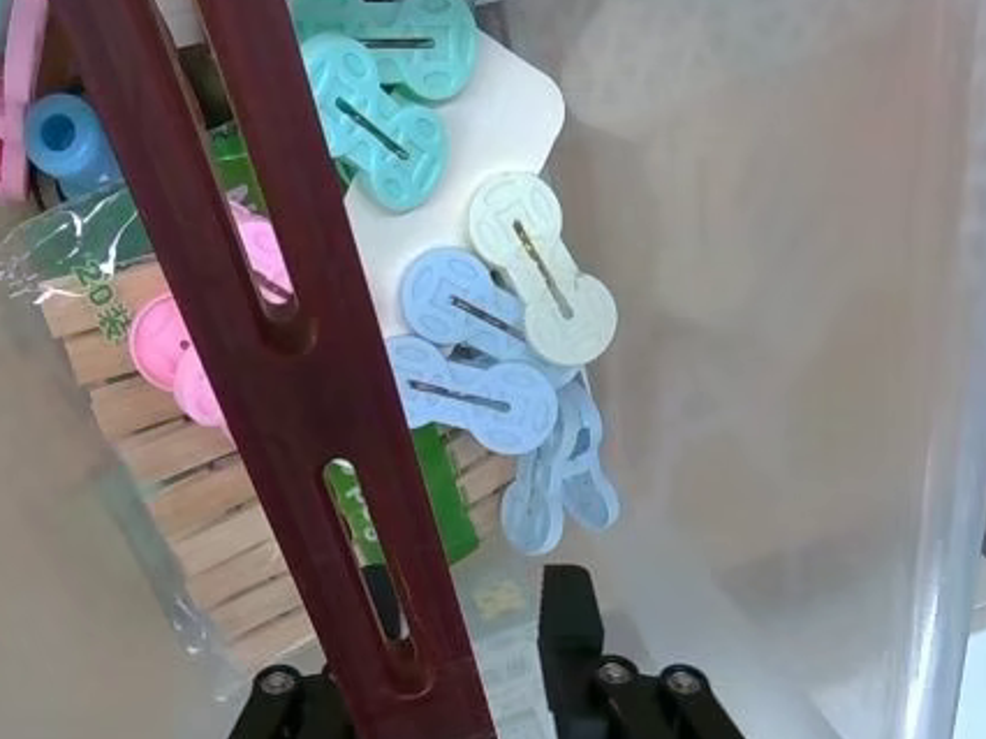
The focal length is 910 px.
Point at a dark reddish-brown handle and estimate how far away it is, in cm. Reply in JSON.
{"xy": [304, 381], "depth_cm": 9.6}
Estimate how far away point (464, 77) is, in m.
0.218
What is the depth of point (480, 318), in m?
0.243
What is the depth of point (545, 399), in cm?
24.4
